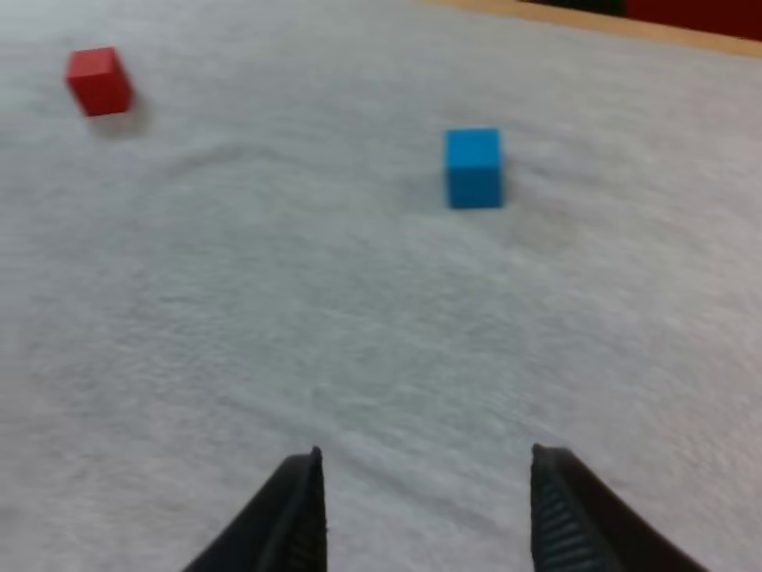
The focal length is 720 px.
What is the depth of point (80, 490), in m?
0.41
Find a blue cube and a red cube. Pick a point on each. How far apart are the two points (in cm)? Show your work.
Blue cube: pixel (472, 149), depth ≈ 49.8 cm
Red cube: pixel (97, 78), depth ≈ 59.2 cm
Difference in the image plane ≈ 30.3 cm
Depth difference = 59.2 - 49.8 = 9.4 cm
Distance = √(difference in the image plane² + depth difference²) = √(30.3² + 9.4²) = 31.7 cm
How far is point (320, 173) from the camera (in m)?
0.56
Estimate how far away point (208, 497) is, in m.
0.41
